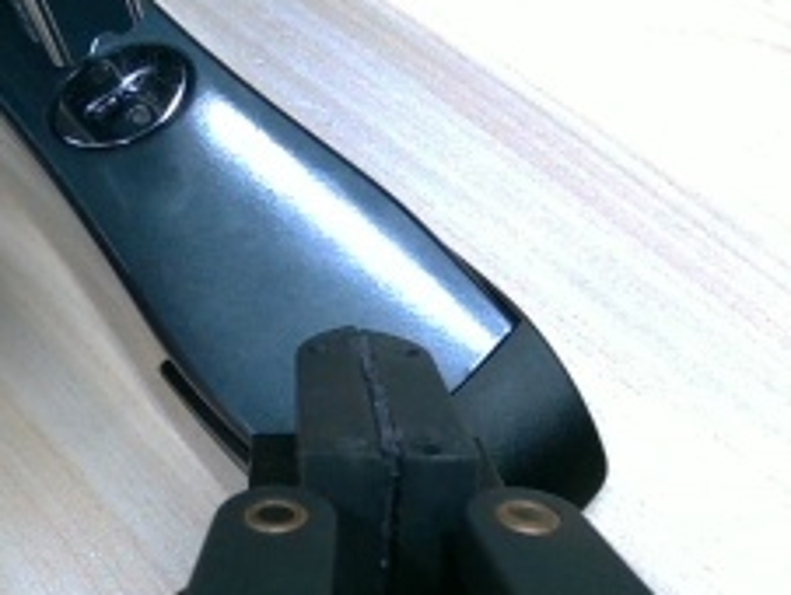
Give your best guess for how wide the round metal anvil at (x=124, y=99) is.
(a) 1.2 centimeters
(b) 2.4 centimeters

(b)

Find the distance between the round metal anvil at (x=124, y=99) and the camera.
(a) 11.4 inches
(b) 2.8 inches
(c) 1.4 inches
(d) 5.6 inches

(d)

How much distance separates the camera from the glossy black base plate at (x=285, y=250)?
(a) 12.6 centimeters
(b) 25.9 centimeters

(a)

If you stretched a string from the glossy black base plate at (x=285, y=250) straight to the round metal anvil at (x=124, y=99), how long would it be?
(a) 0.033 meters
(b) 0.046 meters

(b)

